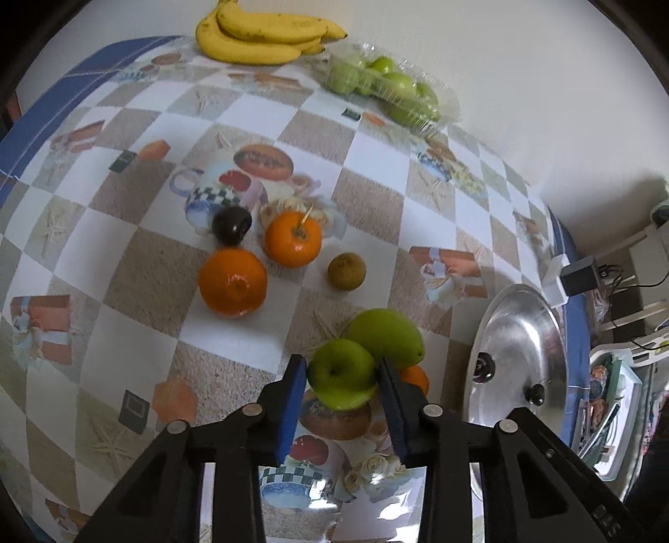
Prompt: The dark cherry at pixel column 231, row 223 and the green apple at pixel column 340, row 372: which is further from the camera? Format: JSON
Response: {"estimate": "dark cherry"}

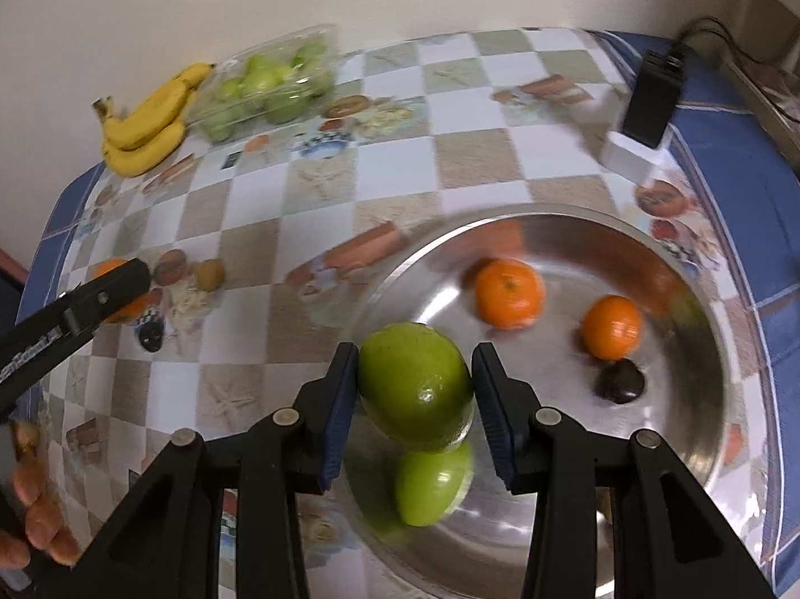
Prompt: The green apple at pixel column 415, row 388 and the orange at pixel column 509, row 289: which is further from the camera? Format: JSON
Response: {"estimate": "orange"}

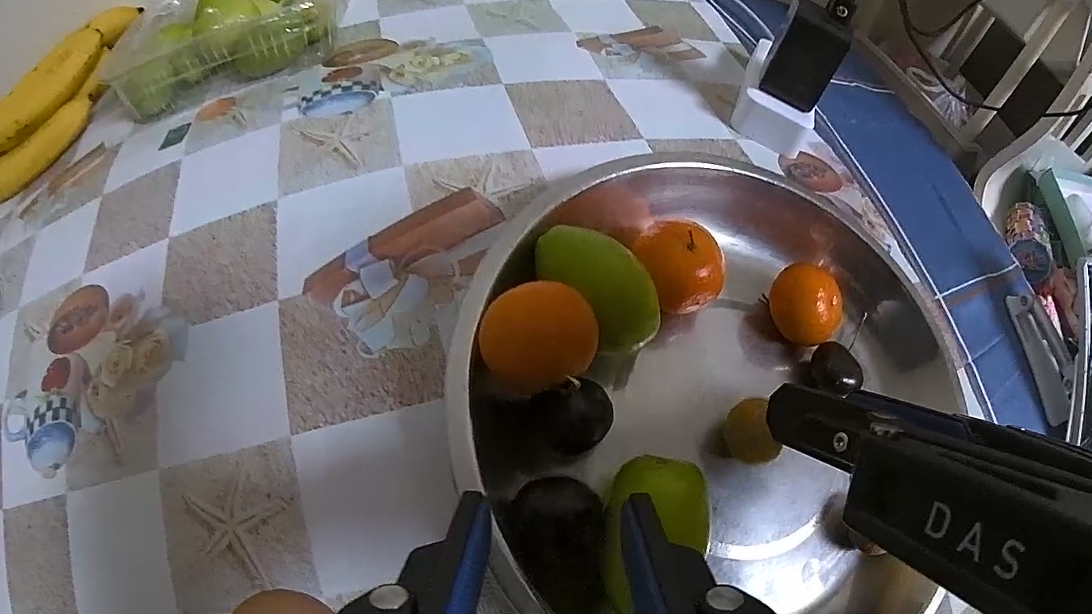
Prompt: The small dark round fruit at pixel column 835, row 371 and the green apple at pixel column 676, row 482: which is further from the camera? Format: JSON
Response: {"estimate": "small dark round fruit"}

